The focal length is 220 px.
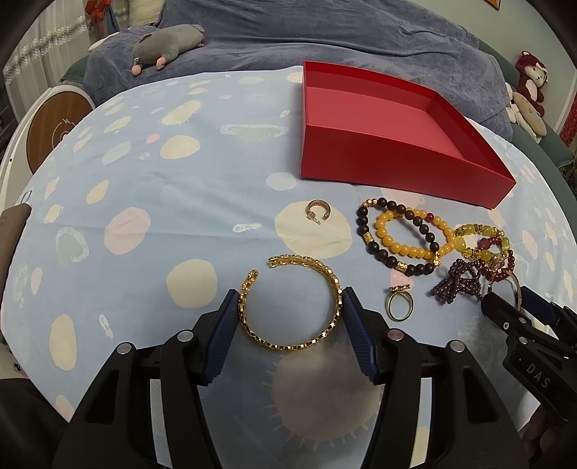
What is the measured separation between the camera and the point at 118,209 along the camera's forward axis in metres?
0.155

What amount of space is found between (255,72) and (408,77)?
2.339 ft

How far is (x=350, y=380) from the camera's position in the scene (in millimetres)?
99

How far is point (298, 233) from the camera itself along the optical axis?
0.150 meters

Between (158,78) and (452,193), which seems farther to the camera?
(158,78)

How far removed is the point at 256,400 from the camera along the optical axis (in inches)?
3.62

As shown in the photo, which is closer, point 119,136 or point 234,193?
point 234,193

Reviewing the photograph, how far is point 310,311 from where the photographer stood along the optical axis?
121mm

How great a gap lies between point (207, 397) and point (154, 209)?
5.62 inches

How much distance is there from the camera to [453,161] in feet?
0.463

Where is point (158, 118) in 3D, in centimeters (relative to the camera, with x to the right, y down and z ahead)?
(-18.5, -16.4, 24.4)

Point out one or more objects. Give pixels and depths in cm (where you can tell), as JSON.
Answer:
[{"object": "ring", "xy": [398, 307]}, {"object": "gold cuff", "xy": [288, 307], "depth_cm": 12.2}]

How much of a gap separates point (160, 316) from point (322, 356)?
3.87 inches

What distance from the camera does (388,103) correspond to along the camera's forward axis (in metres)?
0.296

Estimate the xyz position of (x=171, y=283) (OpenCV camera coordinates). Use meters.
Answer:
(-0.074, 0.031, 0.125)

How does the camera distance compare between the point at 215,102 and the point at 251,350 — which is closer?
the point at 251,350

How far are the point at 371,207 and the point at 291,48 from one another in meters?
0.910

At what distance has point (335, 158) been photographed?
157 millimetres
